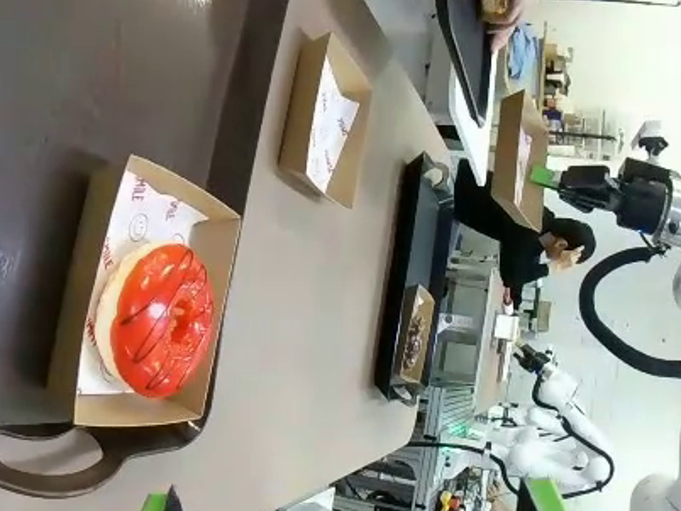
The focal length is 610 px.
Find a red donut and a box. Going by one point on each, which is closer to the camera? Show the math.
Red donut: pixel (155, 308), depth ≈ 33.7 cm
Box: pixel (215, 236), depth ≈ 41.2 cm
Compare the depths: 33.7 < 41.2
Closer to the camera: red donut
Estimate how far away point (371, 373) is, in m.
0.893
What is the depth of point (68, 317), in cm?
29.9
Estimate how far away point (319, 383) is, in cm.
69.9
